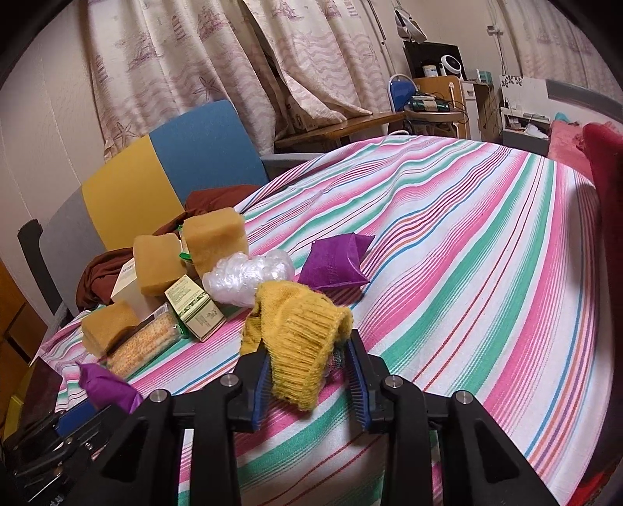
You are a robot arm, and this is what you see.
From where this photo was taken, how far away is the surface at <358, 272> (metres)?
0.156 m.

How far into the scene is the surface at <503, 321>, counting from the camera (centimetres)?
10.6 cm.

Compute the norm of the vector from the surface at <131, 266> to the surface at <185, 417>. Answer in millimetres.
280 mm.

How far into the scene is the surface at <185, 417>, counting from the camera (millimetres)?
60 mm.

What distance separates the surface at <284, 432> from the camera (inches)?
4.1 in.

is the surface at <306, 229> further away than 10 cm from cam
Yes.

